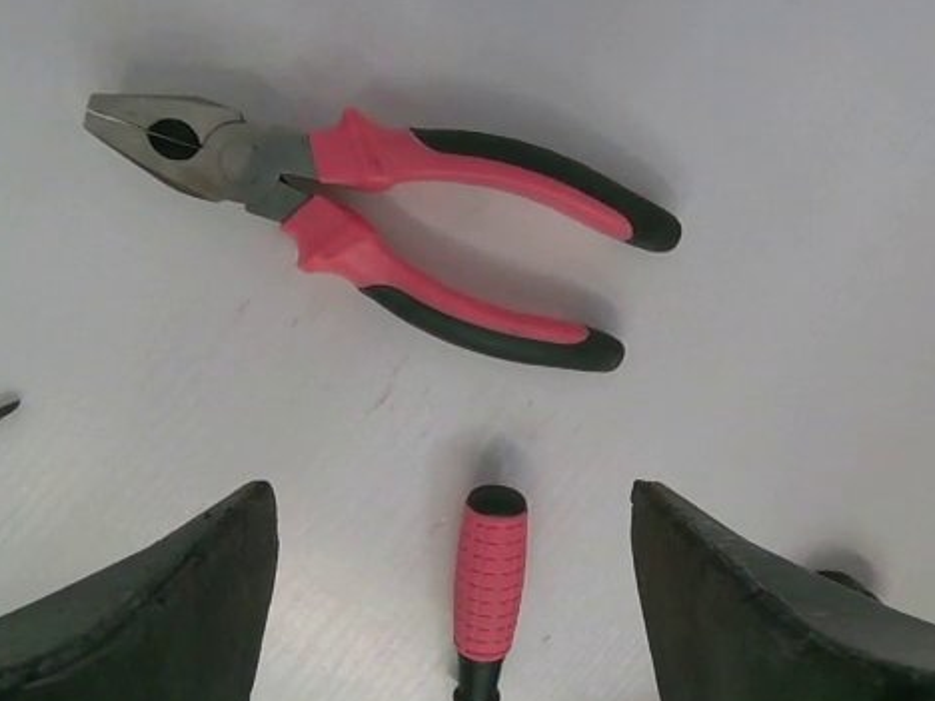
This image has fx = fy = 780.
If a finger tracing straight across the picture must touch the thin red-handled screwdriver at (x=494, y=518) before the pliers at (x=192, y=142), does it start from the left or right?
Right
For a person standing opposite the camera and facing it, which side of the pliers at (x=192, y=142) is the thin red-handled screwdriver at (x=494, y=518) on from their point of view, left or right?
Left
